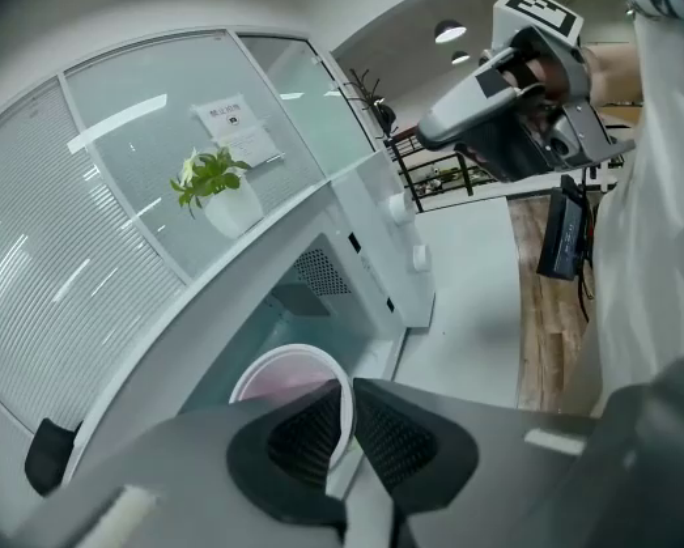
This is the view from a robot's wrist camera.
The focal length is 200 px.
the pale pink round cup @ (281, 374) observed depth (centimetres) ... 12
straight-line distance the point at (453, 429) to the pale pink round cup @ (281, 374) (centimetres) ... 11
the point at (478, 304) distance to camera (centimetres) ... 27
the point at (170, 239) depth value (centimetres) ... 69
